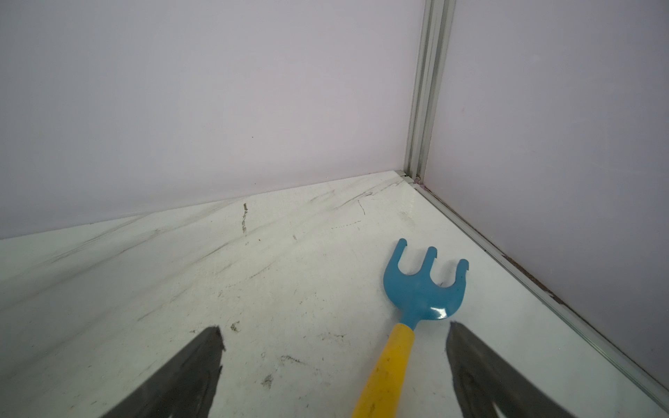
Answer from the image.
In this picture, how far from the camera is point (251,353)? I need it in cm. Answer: approximately 19.4 cm
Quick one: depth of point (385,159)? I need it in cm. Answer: approximately 47.6 cm
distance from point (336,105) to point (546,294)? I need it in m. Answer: approximately 0.364 m
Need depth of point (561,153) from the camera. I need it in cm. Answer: approximately 25.2 cm
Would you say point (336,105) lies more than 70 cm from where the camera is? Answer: no
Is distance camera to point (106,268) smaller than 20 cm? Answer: no
